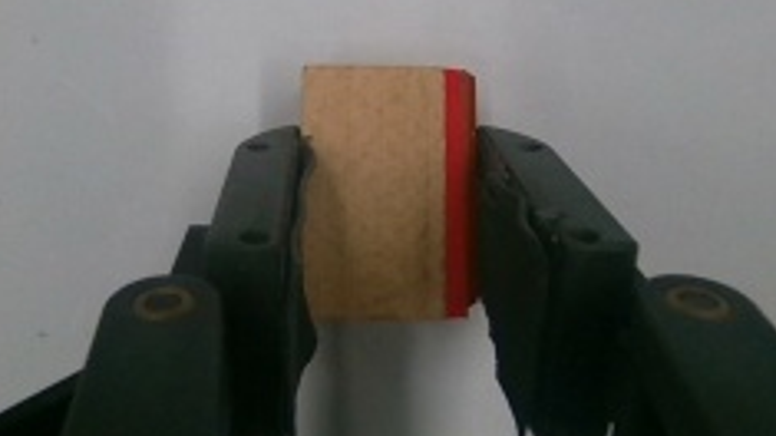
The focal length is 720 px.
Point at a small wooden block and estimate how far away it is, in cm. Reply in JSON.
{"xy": [374, 193], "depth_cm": 8.8}
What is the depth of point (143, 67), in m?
0.119
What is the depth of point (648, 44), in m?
0.117
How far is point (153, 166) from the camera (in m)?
0.118
